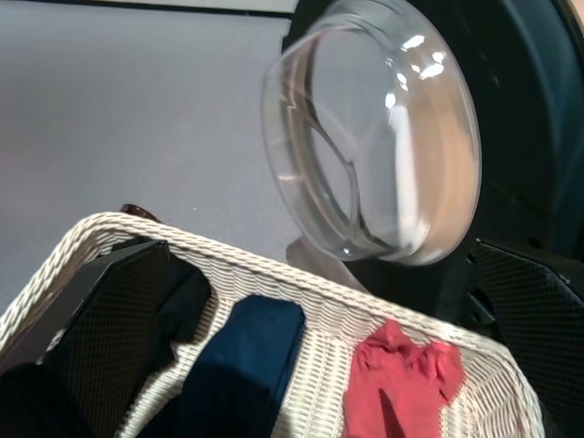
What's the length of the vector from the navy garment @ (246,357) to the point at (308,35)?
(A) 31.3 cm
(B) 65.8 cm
(A)
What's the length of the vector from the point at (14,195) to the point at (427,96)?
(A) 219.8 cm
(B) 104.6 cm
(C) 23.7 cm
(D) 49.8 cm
(B)
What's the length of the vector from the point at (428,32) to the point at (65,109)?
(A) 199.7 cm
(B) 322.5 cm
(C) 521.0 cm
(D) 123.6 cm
(D)
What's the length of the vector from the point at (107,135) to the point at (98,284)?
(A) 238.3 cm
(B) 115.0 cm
(B)
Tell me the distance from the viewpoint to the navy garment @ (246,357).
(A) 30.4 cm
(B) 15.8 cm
(A)
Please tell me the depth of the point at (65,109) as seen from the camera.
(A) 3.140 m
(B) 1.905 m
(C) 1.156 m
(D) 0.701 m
(C)
